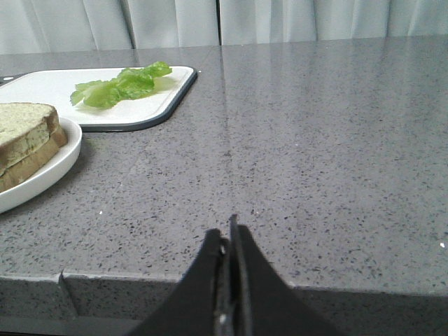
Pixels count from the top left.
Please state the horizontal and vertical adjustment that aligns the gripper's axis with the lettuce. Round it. 12 cm left and 0 cm up, roughly.
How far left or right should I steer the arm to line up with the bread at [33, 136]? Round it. 17 cm left, roughly.
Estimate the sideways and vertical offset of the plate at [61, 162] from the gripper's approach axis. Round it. You'd move 14 cm left and 3 cm down.
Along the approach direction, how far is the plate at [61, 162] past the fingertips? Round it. 17 cm forward.
